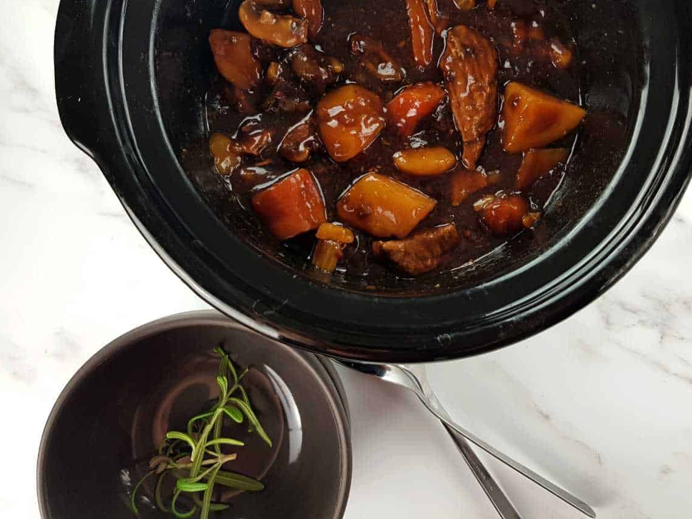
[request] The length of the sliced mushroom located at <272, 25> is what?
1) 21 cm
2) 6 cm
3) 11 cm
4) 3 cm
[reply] 4) 3 cm
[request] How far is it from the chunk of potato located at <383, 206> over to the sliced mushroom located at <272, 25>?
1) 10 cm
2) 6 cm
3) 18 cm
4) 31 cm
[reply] 1) 10 cm
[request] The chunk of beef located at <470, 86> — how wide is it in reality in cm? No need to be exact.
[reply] 2 cm
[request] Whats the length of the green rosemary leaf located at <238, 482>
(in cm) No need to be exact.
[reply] 3 cm
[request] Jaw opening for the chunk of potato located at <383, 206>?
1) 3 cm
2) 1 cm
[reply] 1) 3 cm
